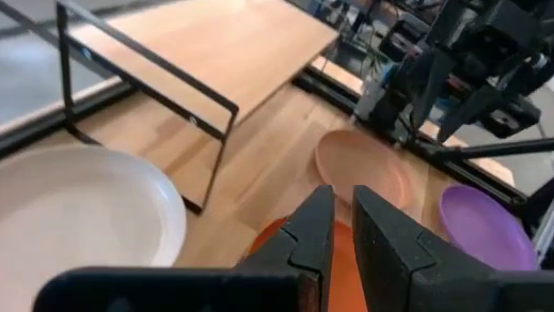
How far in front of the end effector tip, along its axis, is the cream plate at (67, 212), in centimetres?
The cream plate at (67, 212) is 21.9 cm ahead.
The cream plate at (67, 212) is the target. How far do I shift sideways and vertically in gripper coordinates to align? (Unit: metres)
It's 0.274 m left and 0.140 m down.
